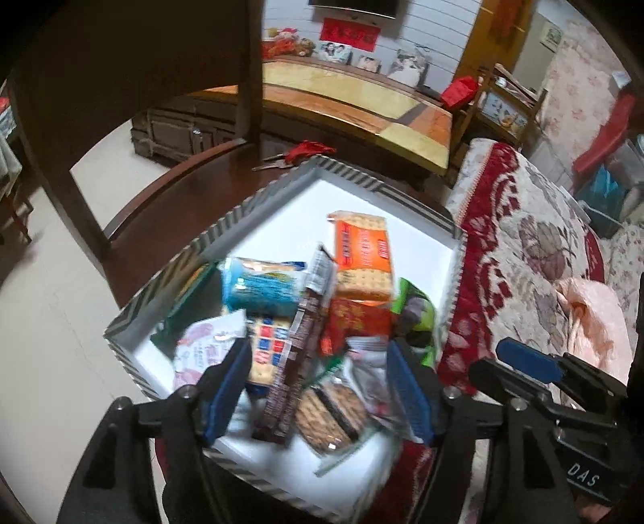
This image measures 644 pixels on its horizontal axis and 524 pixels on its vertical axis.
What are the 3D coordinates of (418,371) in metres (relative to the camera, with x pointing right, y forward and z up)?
(0.039, 0.087, -0.037)

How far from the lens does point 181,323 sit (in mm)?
160

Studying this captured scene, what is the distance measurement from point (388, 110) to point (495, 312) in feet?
2.113

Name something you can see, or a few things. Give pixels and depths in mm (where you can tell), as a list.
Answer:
- pink cloth (592, 318)
- wooden coffee table (362, 113): 525 mm
- brown bar (298, 350): 150 mm
- striped box (257, 198): 247 mm

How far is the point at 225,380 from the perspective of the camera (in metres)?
0.083

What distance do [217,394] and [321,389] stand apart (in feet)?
0.318

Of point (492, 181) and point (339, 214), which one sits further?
point (492, 181)

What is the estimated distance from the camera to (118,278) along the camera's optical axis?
0.203 meters

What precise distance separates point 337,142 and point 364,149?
0.070 meters

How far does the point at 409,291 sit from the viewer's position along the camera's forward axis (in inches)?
7.56

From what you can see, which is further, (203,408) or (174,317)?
(174,317)

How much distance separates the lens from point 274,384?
13.7 centimetres

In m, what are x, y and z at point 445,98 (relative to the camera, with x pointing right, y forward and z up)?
(0.768, 1.061, 1.085)

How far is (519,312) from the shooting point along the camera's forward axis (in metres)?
0.275

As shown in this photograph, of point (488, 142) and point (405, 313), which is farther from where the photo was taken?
point (488, 142)

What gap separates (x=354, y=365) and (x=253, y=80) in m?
0.412

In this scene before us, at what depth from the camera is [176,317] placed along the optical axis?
15.6 centimetres

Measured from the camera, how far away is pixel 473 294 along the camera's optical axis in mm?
287
